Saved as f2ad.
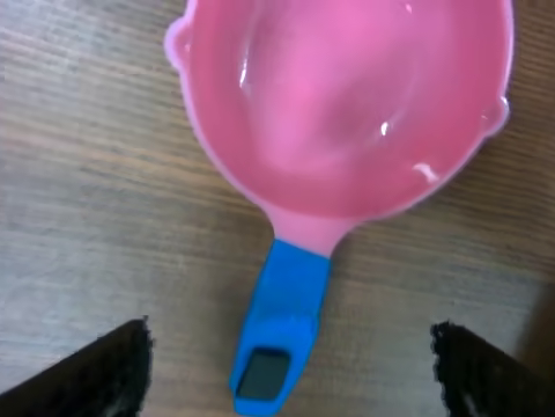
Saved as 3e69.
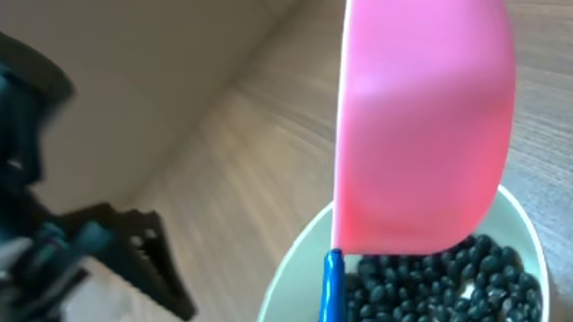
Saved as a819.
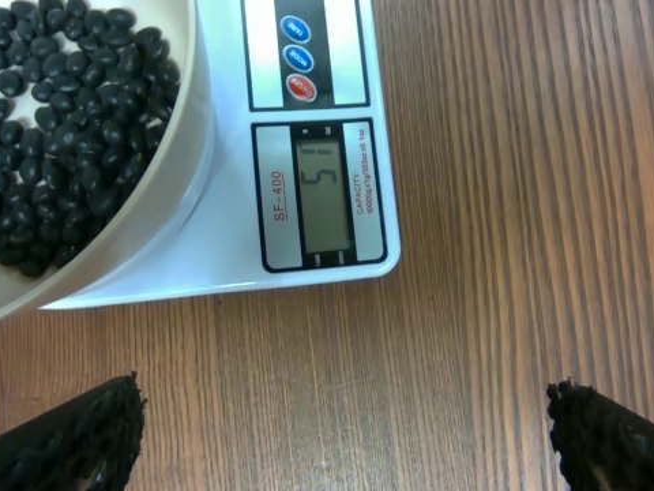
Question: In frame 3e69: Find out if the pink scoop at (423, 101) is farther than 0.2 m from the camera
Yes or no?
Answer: no

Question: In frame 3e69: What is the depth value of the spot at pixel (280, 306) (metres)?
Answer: around 0.291 m

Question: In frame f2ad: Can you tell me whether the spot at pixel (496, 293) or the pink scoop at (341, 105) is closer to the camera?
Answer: the pink scoop at (341, 105)

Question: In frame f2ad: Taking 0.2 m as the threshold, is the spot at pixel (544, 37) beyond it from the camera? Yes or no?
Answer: no

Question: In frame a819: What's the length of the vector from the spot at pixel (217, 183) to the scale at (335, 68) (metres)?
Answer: around 0.078 m

